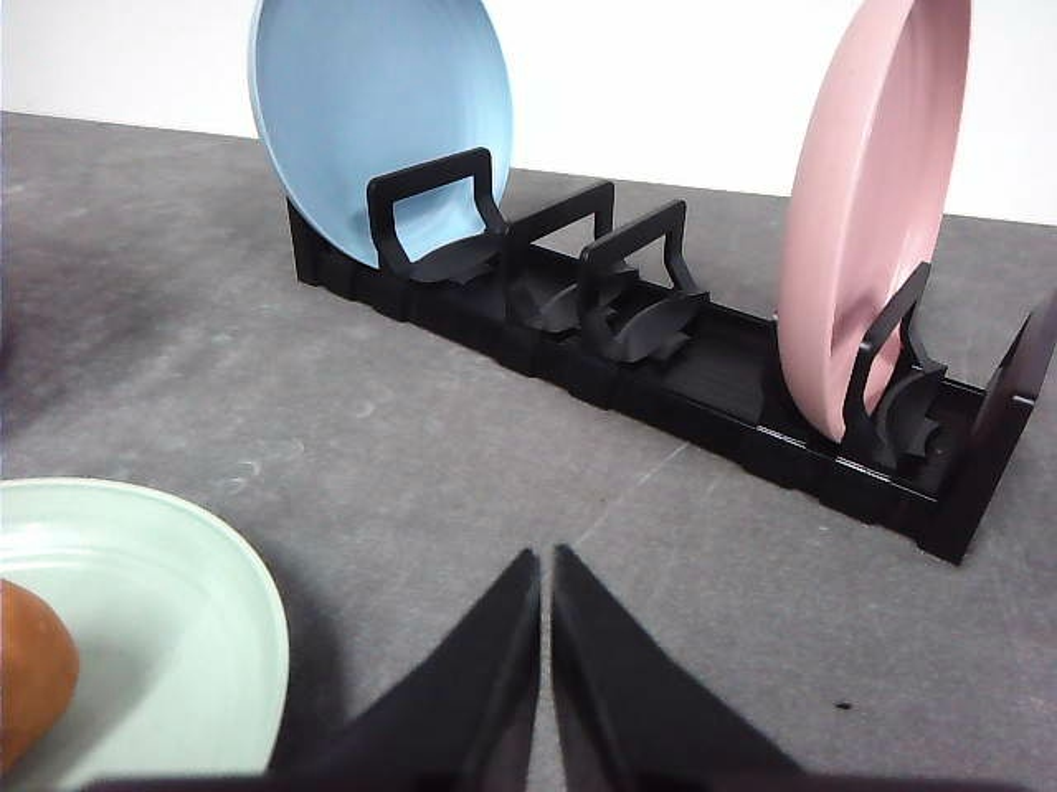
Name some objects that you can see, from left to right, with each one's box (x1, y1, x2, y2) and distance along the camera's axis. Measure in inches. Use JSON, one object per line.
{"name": "light green plate", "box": [0, 478, 289, 792], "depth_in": 9.7}
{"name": "orange-brown round food", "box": [0, 581, 79, 772], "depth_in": 7.8}
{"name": "light blue plate", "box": [249, 0, 512, 267], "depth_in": 17.6}
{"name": "black dish rack", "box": [289, 148, 1057, 564], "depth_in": 17.4}
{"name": "pink plate", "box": [778, 0, 971, 441], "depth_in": 13.7}

